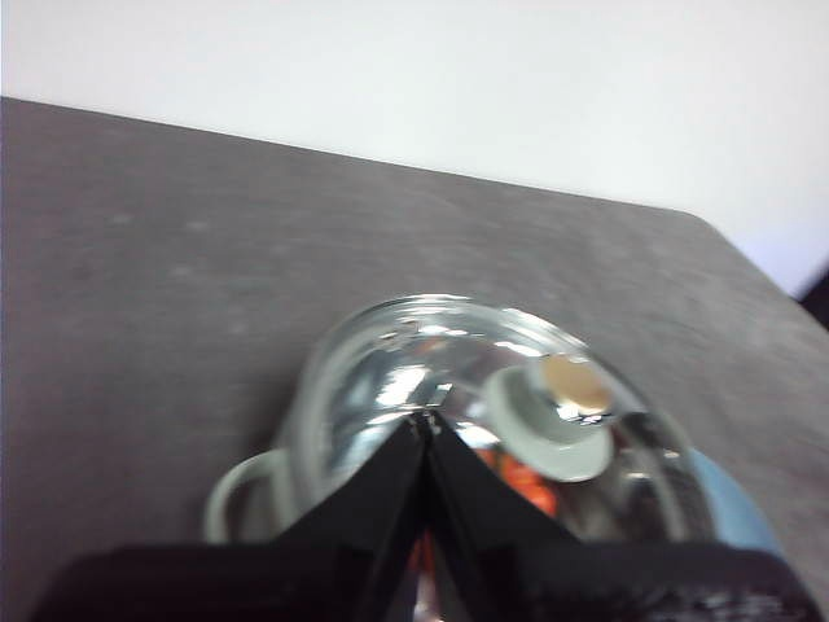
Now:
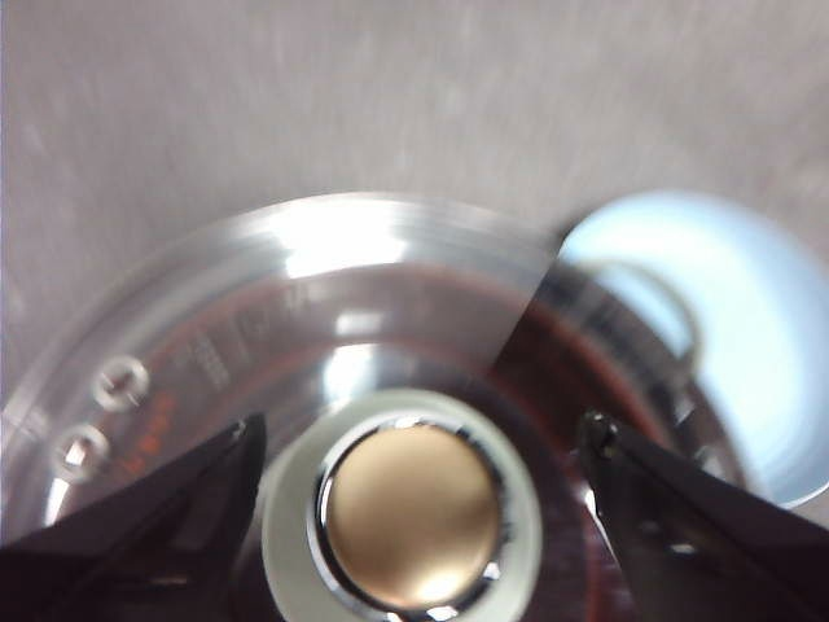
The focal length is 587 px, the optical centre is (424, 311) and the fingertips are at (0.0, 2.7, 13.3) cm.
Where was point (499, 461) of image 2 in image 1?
[612, 389]
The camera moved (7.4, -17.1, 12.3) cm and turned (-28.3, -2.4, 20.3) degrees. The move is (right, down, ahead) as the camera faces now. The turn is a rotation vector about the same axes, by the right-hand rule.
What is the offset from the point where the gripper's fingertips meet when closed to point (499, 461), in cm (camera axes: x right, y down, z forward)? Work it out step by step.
Same point in image 1: (612, 389)
Lens distortion: small
With the camera's turn undone = (612, 389) rotated by (28.3, 2.4, -20.3) degrees = (620, 8)
Parallax in y = 8 − 461 = -453 px
Pixels from centre = 8 − 311 = -303 px
Depth = (focal length × move down − pixels from centre × move ahead) ÷ parallax = (587 × (-17.1) − (-303) × 12.3) ÷ (-453) = (-10037.7 − (-3726.9)) ÷ (-453) = -6310.8 ÷ (-453) = 13.9 cm
Right of the camera = (x − centre x) × depth ÷ focal length = (499 − 424) × 13.9 ÷ 587 = 1.8 cm
Down from the camera = (y − centre y) × depth ÷ focal length = (461 − 311) × 13.9 ÷ 587 = 3.6 cm
Offset = (right, down, depth) − fingertips = (1.8, 3.6, 13.9) − (0.0, 2.7, 13.3) = (1.8, 0.9, 0.6) cm
Would closing now pinch that exact spot? yes
